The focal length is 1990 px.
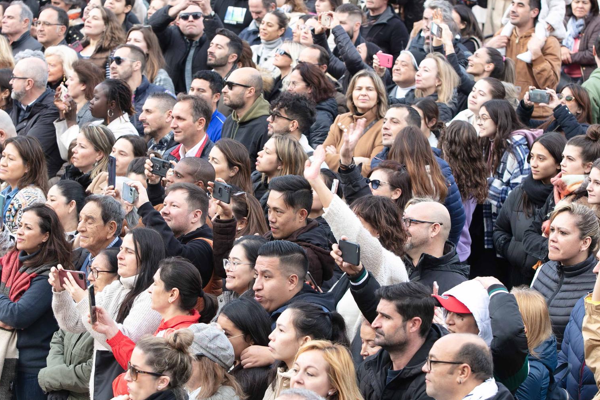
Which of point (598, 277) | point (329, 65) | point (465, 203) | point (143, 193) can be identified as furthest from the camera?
point (329, 65)

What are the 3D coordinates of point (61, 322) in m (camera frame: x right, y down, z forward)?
(-1.21, 0.62, 10.14)

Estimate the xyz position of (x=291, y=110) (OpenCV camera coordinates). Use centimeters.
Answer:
(-6, -62, 1376)

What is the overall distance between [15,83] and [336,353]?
8.24 meters

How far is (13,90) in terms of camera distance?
15949mm

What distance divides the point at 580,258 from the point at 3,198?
3.68m

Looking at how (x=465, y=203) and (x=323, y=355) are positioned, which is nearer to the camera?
(x=323, y=355)

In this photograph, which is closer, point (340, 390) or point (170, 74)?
point (340, 390)

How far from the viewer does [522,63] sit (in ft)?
57.4

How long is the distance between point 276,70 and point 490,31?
602 cm

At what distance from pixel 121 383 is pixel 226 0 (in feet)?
44.2

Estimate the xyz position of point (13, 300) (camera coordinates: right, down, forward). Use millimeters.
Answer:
(-1575, 549, 10925)

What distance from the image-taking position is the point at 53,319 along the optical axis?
434 inches

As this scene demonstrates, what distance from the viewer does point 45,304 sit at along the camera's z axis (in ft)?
35.4

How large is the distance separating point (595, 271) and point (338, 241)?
1.23m

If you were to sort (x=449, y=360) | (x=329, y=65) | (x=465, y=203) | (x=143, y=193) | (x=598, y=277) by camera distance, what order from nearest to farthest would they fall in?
(x=449, y=360)
(x=598, y=277)
(x=143, y=193)
(x=465, y=203)
(x=329, y=65)

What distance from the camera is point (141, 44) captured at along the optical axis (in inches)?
695

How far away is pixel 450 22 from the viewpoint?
58.1 feet

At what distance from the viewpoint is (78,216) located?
475 inches

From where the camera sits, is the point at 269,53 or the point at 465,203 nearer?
the point at 465,203

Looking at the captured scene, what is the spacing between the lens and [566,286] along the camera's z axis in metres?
10.3

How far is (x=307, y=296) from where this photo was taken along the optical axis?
969 cm

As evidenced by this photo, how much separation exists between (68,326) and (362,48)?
8.10 m
